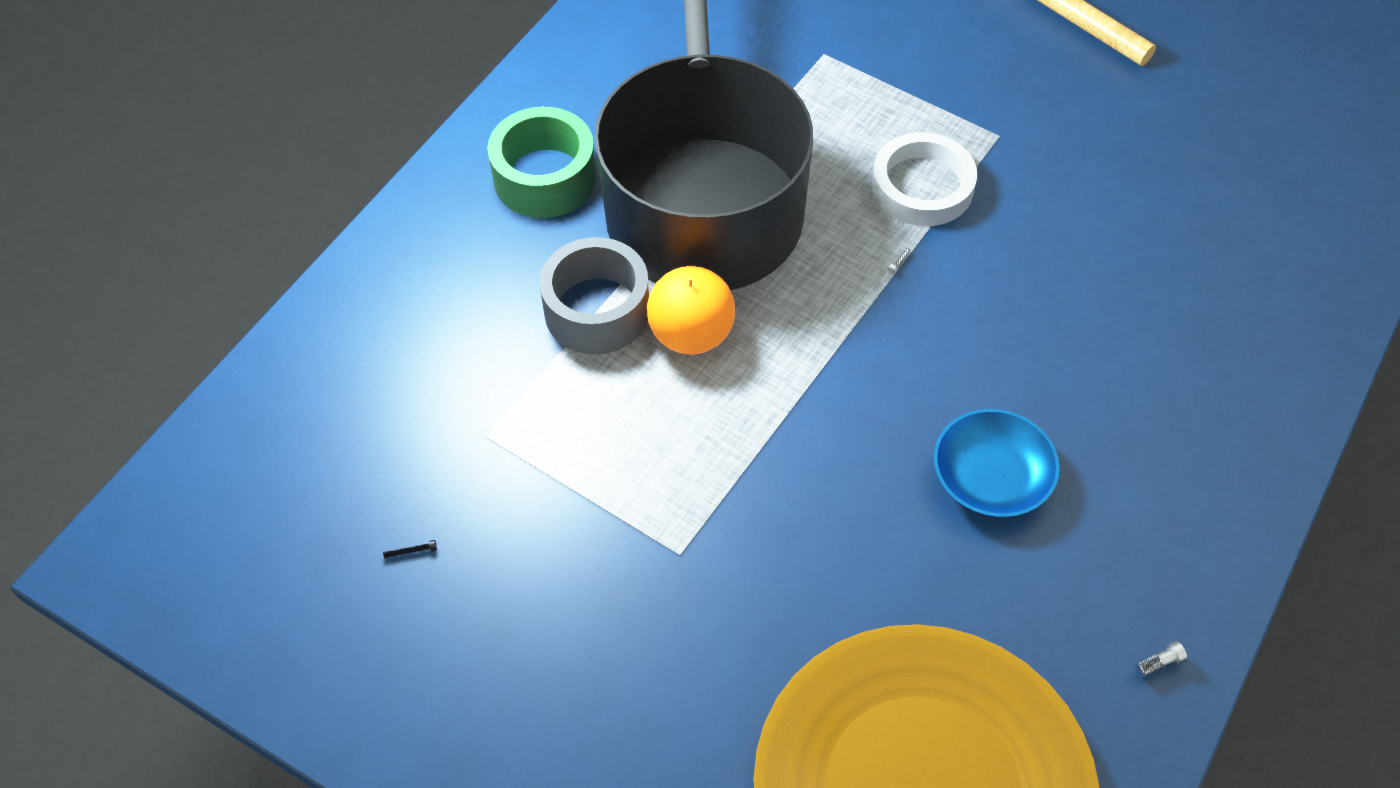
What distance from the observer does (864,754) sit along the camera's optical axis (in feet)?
3.82

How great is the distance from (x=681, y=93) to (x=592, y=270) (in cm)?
20.0

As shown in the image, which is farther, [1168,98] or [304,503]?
[1168,98]

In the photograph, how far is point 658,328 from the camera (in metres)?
1.33

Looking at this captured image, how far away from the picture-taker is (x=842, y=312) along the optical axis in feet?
4.59

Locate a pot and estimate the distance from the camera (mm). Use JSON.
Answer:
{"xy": [705, 162], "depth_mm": 1495}

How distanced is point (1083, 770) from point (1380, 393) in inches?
46.16

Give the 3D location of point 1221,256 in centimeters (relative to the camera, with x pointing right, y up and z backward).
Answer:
(49.9, 13.2, -143.3)

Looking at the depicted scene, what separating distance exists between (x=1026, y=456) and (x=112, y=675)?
1193 millimetres

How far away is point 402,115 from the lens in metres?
2.37

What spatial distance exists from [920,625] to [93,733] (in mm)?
1125

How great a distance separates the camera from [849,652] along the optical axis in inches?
47.10

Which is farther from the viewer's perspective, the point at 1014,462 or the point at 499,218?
the point at 499,218

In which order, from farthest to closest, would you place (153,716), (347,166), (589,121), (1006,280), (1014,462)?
(347,166)
(153,716)
(589,121)
(1006,280)
(1014,462)

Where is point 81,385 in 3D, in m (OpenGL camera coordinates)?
(-0.866, 0.012, -2.097)

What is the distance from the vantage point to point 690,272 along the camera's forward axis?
133.5cm

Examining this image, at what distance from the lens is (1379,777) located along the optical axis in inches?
70.03

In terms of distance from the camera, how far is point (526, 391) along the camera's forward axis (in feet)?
4.44

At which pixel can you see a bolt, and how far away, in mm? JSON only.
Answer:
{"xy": [411, 549], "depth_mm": 1261}
